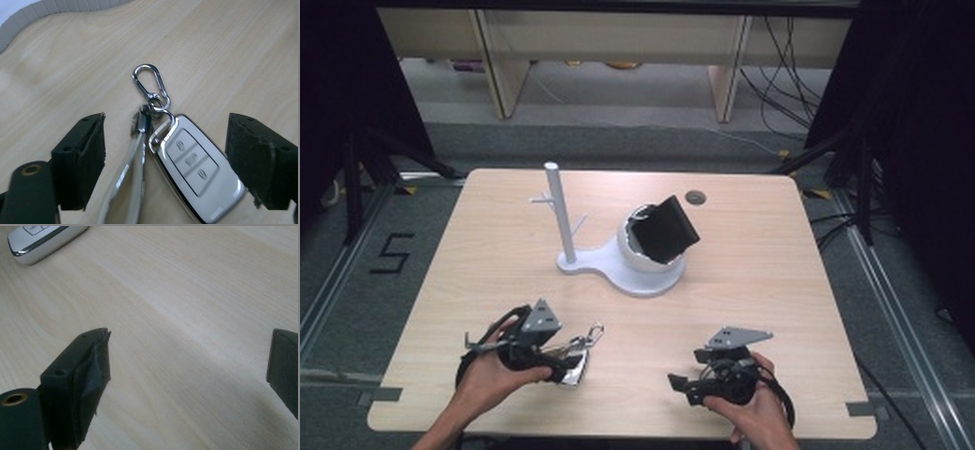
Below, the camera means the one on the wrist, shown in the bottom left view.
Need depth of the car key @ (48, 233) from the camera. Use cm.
20.3 centimetres.
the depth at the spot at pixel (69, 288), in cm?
19.3 centimetres.
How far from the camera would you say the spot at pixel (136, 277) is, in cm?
17.8 centimetres.
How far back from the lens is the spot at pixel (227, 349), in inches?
5.4 inches.
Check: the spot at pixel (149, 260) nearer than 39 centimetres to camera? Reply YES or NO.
YES.
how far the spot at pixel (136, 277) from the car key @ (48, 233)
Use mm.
86 millimetres.
